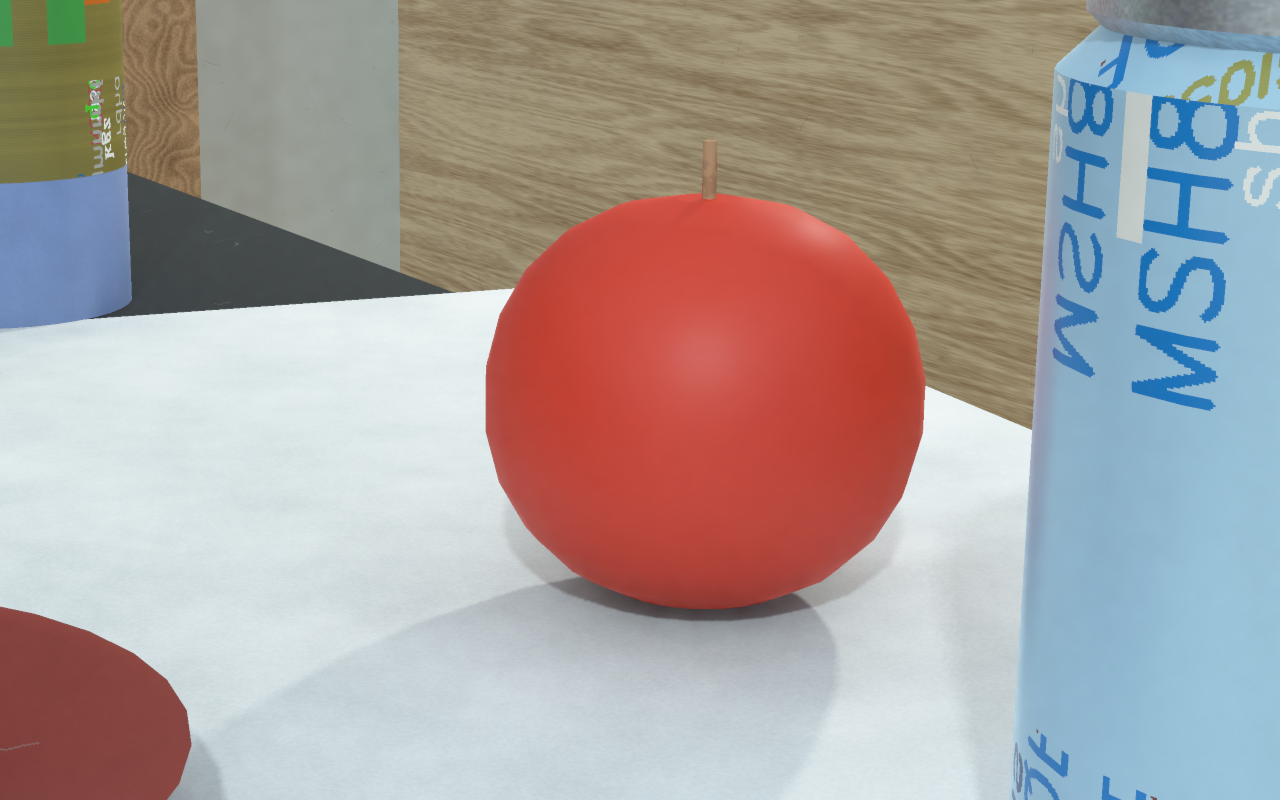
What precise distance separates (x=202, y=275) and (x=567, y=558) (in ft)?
1.10

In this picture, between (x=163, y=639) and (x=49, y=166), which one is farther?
(x=49, y=166)

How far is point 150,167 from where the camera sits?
199.5 centimetres

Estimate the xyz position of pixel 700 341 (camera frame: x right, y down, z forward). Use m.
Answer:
(0.010, -0.010, 0.372)

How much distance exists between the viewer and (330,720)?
1.167 ft

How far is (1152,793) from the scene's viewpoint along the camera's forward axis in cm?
25.3

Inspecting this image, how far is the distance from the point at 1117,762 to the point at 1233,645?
2.2 cm

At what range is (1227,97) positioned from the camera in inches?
9.20

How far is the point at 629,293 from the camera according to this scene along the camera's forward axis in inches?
14.89

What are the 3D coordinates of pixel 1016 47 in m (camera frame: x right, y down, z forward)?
(0.160, -0.149, 0.964)

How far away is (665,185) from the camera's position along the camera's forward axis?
1205 mm

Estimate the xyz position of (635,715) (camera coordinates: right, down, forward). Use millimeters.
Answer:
(-1, 50, 360)

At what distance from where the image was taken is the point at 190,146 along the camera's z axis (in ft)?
6.60

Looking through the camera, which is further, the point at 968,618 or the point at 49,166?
the point at 49,166

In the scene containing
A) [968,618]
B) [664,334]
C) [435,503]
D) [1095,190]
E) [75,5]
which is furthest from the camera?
[75,5]

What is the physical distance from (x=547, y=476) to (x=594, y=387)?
0.064 feet

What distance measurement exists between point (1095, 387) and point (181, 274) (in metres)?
0.49

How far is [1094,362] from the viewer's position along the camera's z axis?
0.25 metres

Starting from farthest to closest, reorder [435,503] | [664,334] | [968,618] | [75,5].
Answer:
1. [75,5]
2. [435,503]
3. [968,618]
4. [664,334]

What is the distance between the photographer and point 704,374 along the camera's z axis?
0.37 metres

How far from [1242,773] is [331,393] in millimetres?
347

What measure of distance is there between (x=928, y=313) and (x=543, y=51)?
0.36 meters

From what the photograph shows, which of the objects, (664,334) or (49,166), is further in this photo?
(49,166)
